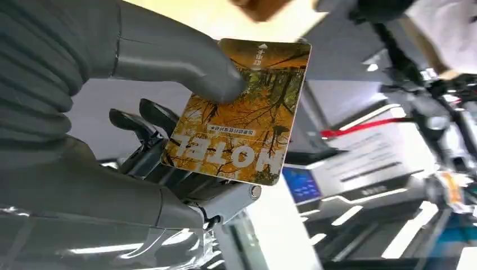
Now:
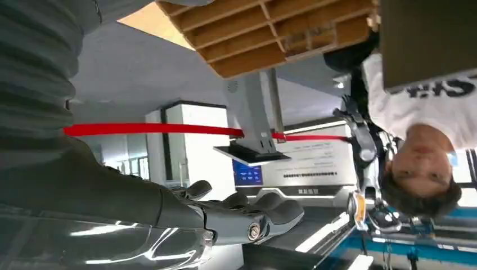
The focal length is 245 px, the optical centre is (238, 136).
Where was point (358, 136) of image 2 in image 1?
[419, 107]
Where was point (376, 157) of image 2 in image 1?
[450, 122]
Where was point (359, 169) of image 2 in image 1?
[431, 142]
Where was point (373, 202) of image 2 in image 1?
[464, 175]
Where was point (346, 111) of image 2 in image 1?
[394, 84]
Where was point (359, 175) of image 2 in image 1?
[435, 148]
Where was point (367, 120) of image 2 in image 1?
[422, 86]
